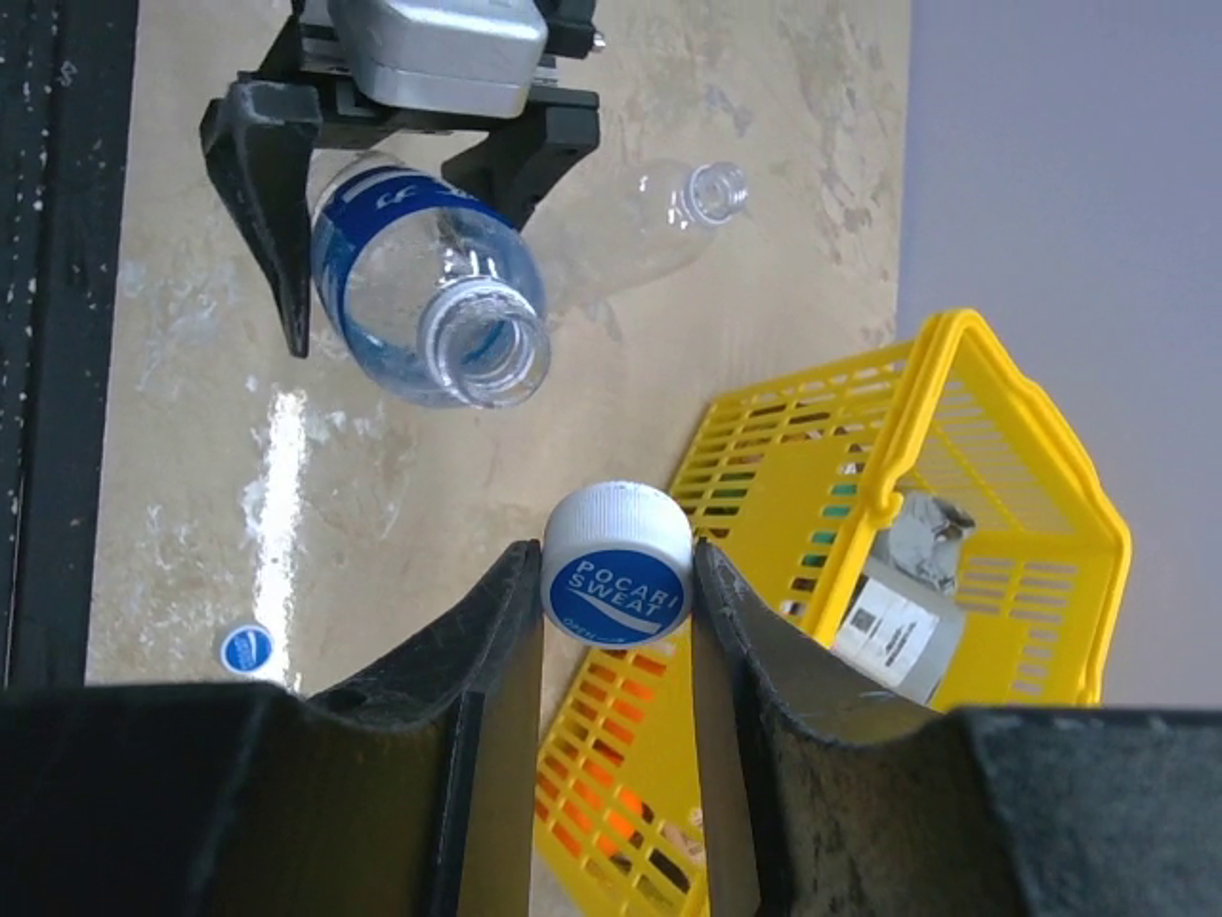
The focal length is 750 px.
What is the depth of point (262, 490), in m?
0.453
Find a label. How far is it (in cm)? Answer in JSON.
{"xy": [613, 597], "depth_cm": 13.7}
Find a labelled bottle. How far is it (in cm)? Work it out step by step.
Pixel: (430, 285)
Endpoints: (430, 176), (430, 405)
Size in pixels = 405 − 176 = 229 px
True size ≈ 6.6 cm
Depth = focal length × true size ÷ size in pixels = 750 × 6.6 ÷ 229 = 21.6 cm
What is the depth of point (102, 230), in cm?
40.7
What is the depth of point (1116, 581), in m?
0.599
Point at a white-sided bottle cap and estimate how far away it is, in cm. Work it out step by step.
Pixel: (617, 539)
Endpoints: (617, 482), (617, 646)
Size in pixels = 646 − 482 = 164 px
True size ≈ 3.1 cm
Depth = focal length × true size ÷ size in pixels = 750 × 3.1 ÷ 164 = 14.2 cm
